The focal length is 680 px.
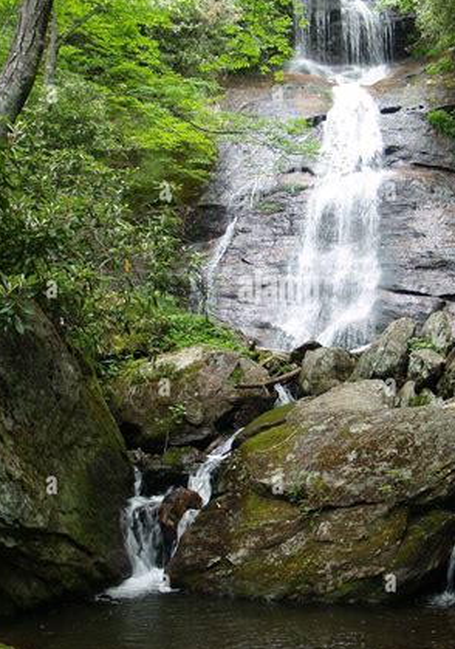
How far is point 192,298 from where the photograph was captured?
17.3 m

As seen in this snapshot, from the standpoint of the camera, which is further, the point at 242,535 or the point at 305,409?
the point at 305,409

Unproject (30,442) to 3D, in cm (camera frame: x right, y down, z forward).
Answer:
(-224, 134, 791)

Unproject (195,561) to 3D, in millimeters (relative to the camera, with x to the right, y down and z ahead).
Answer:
(-384, 2922, 8386)

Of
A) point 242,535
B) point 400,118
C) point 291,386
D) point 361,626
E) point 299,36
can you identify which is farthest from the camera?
point 299,36

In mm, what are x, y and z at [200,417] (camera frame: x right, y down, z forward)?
(-434, 1521, 11126)

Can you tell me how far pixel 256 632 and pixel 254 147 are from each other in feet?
57.6

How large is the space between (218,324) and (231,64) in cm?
581

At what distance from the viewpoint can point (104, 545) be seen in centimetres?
837

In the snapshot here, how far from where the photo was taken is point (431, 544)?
759 centimetres

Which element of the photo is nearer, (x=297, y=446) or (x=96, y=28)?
(x=297, y=446)

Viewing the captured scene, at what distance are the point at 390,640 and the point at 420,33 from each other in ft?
91.4

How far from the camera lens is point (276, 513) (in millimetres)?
8428

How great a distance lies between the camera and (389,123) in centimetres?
2222

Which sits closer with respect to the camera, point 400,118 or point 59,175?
point 59,175

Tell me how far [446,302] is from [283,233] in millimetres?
5049

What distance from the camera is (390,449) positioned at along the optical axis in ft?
27.7

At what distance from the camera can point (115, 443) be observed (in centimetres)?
961

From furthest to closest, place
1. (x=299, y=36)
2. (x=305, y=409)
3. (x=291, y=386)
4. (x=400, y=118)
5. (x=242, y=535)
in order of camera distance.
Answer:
1. (x=299, y=36)
2. (x=400, y=118)
3. (x=291, y=386)
4. (x=305, y=409)
5. (x=242, y=535)

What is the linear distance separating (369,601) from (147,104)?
10.1 metres

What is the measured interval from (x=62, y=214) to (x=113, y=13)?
6.07 metres

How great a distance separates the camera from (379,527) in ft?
25.6

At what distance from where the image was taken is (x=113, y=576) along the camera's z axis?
837 cm
